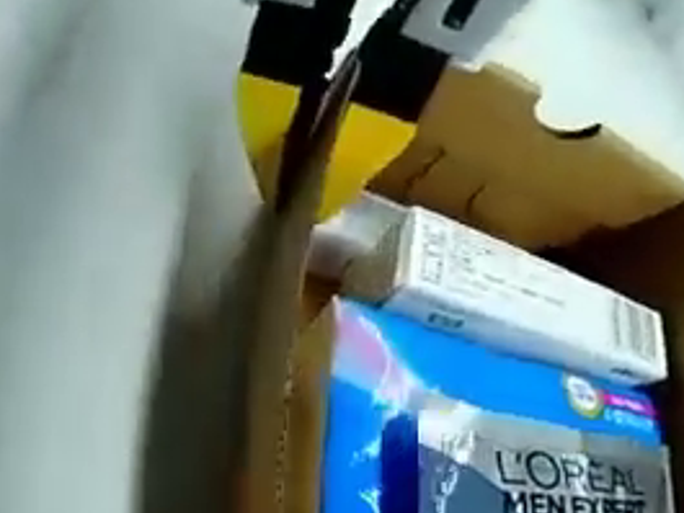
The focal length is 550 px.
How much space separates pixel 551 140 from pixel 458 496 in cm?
13.5

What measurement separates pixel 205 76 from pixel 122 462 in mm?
171

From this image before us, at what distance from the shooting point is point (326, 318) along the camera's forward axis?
6.05 inches

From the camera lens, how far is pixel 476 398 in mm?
149

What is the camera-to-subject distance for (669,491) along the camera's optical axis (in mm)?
155

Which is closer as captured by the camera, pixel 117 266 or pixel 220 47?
pixel 117 266

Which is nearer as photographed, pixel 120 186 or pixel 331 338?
pixel 331 338

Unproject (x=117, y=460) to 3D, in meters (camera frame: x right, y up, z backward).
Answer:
(-0.078, -0.059, -0.161)

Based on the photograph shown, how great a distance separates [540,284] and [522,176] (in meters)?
0.061

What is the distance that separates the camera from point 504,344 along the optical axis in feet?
0.539

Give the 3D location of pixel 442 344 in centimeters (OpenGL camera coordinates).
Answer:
(3.0, -2.6, -15.6)

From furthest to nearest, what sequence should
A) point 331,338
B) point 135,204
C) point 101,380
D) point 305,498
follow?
point 135,204
point 101,380
point 331,338
point 305,498

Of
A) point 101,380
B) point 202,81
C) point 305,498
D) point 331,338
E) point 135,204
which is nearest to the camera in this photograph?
point 305,498

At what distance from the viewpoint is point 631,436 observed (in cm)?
16.3

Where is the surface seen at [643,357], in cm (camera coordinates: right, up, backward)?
(11.2, -3.5, -17.8)

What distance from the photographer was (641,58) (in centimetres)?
48.5

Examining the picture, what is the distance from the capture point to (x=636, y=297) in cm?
21.1

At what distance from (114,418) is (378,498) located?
97 millimetres

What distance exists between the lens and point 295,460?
0.137 metres

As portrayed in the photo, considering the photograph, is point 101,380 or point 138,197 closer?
point 101,380

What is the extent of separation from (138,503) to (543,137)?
0.190 m

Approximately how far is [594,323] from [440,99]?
98 mm

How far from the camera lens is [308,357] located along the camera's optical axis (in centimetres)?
15.4
